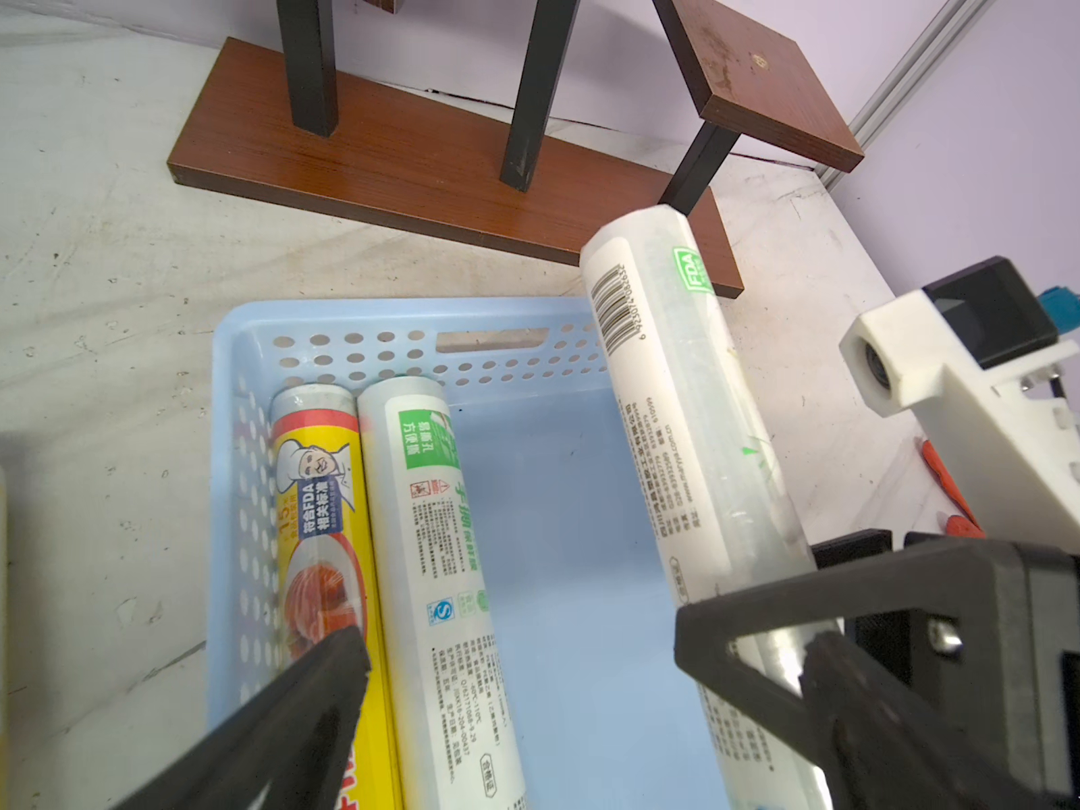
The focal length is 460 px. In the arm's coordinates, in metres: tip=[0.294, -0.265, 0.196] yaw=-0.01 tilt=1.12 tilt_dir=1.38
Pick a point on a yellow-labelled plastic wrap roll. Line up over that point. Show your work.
Yellow-labelled plastic wrap roll: pixel (325, 535)
Spot straight below the gripper: (481, 702)
Error right in the picture: about -0.080 m
Error up in the picture: about 0.060 m
Picture right, in the arm's axes = (cos(yaw), sin(yaw)) = (cos(-0.01), sin(-0.01)) = (1.000, -0.010)
Picture up, in the arm's axes = (-sin(yaw), cos(yaw)) = (0.010, 1.000)
Move = error right * picture right + error up * picture up = -0.080 * (1.000, -0.010) + 0.060 * (0.010, 1.000) = (-0.079, 0.061) m
Goal = tip + move = (0.294, -0.265) + (-0.079, 0.061) = (0.215, -0.204) m
Distance to move = sqrt((-0.079)^2 + 0.061^2) = 0.100 m
Lined up before moving (within 0.02 m)? 0.100 >= 0.02, so no
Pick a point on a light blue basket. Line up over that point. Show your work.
Light blue basket: pixel (612, 732)
Spot straight below the gripper: (481, 702)
Error right in the picture: about 0.080 m
Error up in the picture: about -0.008 m
Picture right, in the arm's axes = (cos(yaw), sin(yaw)) = (cos(-0.01), sin(-0.01)) = (1.000, -0.010)
Picture up, in the arm's axes = (-sin(yaw), cos(yaw)) = (0.010, 1.000)
Move = error right * picture right + error up * picture up = 0.080 * (1.000, -0.010) + (-0.008) * (0.010, 1.000) = (0.080, -0.009) m
Goal = tip + move = (0.294, -0.265) + (0.080, -0.009) = (0.374, -0.274) m
Distance to move = sqrt(0.080^2 + (-0.009)^2) = 0.081 m
Lined up before moving (within 0.02 m)? 0.081 >= 0.02, so no
